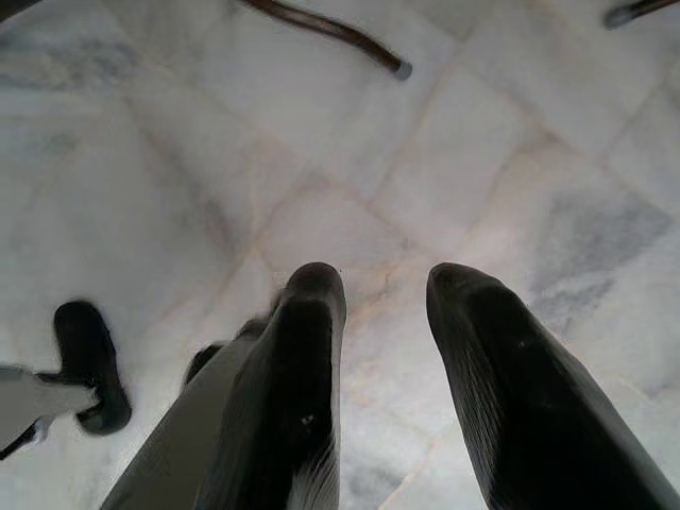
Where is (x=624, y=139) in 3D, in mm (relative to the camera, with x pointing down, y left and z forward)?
(-173, -441, 663)

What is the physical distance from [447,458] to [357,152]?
47.9 cm

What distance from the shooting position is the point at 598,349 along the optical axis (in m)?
0.647

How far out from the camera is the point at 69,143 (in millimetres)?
647

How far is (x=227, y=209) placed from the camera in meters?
0.647

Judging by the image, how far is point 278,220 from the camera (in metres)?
0.648

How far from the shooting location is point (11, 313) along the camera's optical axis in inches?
25.06

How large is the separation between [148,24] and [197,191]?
0.896 ft

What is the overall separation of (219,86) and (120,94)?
0.152 meters

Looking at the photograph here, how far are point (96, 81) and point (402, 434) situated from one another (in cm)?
70.9

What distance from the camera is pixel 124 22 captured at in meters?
0.659

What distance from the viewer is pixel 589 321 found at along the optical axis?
2.129ft

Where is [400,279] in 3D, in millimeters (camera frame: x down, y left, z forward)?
(44, -89, 646)

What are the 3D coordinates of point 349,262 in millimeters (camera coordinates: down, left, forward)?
(18, -12, 646)

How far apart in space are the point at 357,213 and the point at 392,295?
13.6 cm

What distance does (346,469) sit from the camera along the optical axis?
634 mm

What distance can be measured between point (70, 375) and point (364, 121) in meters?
0.555

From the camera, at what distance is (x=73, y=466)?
2.065 feet
